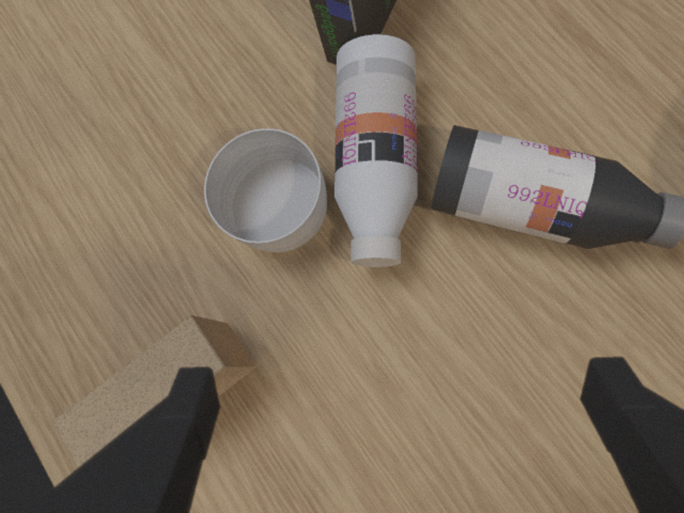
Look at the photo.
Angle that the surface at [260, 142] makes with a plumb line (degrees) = 3
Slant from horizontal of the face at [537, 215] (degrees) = 52
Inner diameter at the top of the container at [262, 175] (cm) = 7.1
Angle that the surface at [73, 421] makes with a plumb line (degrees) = 90
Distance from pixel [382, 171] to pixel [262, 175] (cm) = 10.0
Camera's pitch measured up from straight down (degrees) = 14
